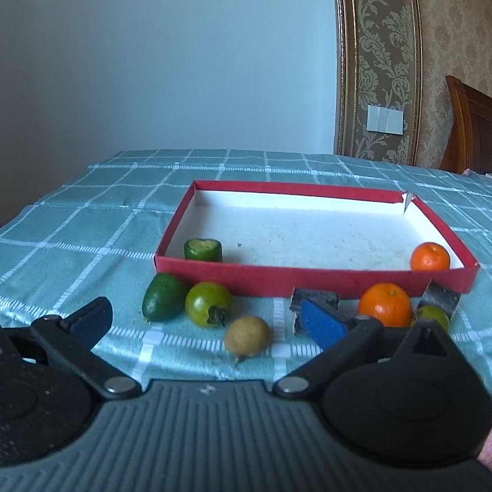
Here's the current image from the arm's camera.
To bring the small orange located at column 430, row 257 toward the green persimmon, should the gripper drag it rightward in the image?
no
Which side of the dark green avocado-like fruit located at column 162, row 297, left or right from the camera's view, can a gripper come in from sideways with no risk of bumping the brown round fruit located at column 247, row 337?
left
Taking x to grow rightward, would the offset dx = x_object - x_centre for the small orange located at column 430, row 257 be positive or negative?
positive
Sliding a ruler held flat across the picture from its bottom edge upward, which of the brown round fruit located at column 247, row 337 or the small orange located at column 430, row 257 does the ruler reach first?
the brown round fruit
